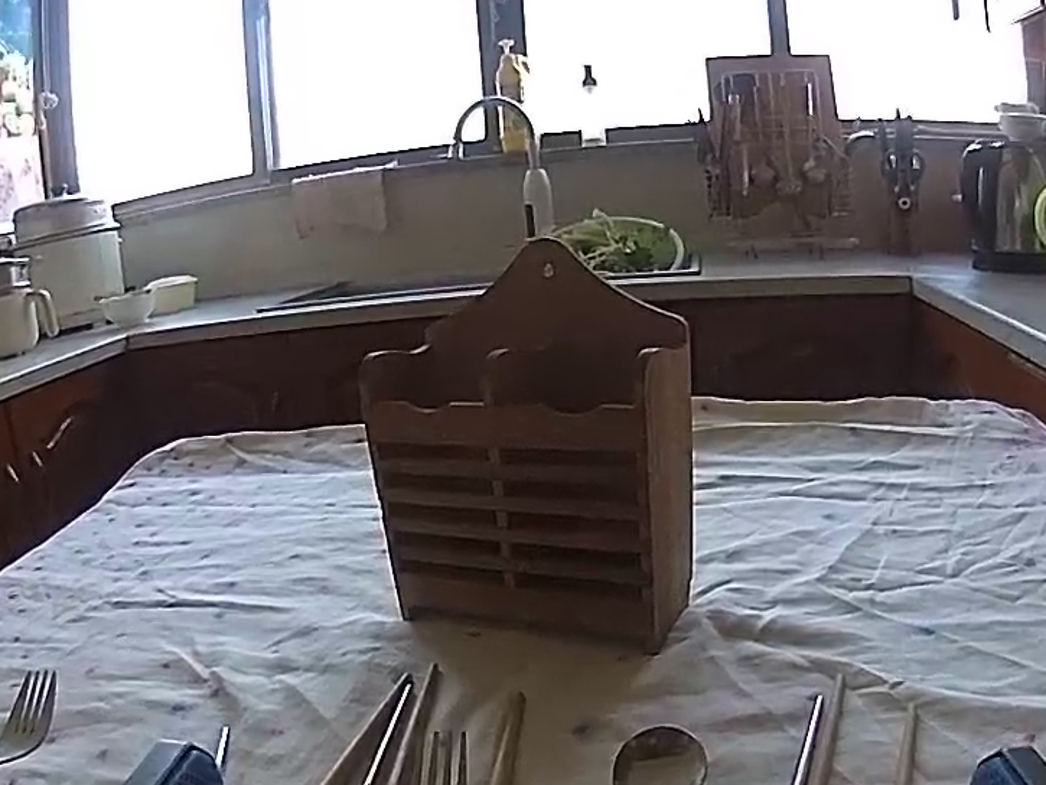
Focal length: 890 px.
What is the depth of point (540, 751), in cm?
34.2
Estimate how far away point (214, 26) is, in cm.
201.8
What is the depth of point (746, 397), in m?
1.436
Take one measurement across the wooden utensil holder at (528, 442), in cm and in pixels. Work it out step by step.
Actual size ≈ 19.2 cm
Opposite edges: (525, 246), (525, 626)
Apparent size = 626 - 246 = 380 px
